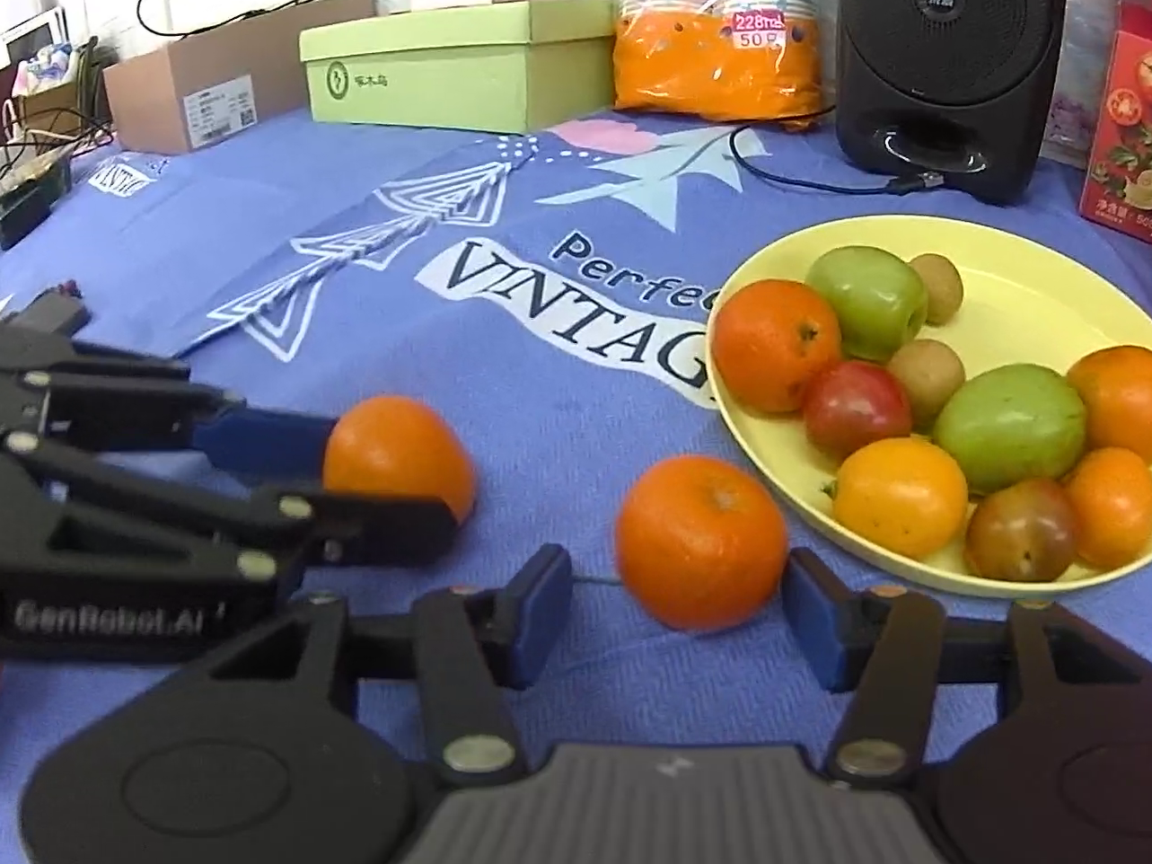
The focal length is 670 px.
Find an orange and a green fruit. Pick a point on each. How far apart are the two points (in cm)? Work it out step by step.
Orange: at (703, 538), depth ≈ 13.7 cm
Green fruit: at (1013, 425), depth ≈ 16.6 cm
Gap across the image ≈ 9.0 cm
Depth gap = 16.6 - 13.7 = 2.9 cm
Straight-line distance = √(gap across the image² + depth gap²) = √(9.0² + 2.9²) = 9.5 cm
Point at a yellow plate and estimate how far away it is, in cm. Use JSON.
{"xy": [1033, 307], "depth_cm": 25.3}
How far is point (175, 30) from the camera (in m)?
0.828
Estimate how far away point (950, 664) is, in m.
0.085
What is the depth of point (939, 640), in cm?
8.1
